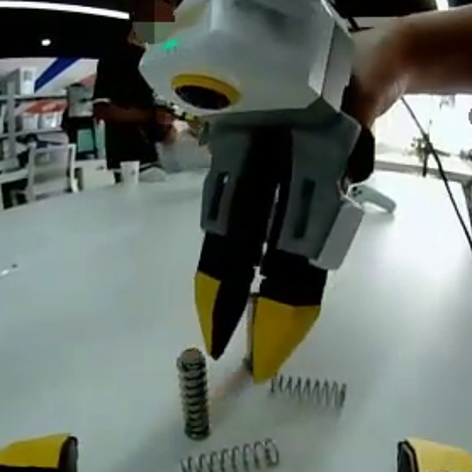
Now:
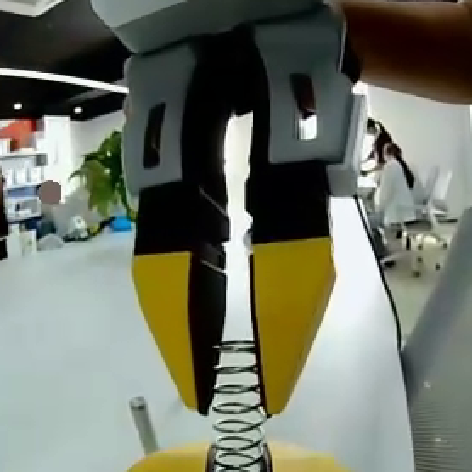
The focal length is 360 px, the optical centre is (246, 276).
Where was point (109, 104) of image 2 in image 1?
hidden
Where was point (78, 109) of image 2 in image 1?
hidden
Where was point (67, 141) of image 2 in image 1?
hidden
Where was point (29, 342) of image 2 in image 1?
[132, 253]
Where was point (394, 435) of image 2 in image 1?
out of view
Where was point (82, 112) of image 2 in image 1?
hidden
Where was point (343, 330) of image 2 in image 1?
[437, 288]
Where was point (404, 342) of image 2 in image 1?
out of view
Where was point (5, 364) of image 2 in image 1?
[107, 268]
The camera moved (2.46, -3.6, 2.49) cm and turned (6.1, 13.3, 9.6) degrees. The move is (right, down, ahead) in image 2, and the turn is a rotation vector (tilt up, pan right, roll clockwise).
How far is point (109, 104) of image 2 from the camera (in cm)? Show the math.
Match in image 1: hidden, so can't triangulate
Estimated depth ≈ 564.8 cm
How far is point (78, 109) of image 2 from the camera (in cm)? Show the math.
Match in image 1: hidden, so can't triangulate
Estimated depth ≈ 558.8 cm
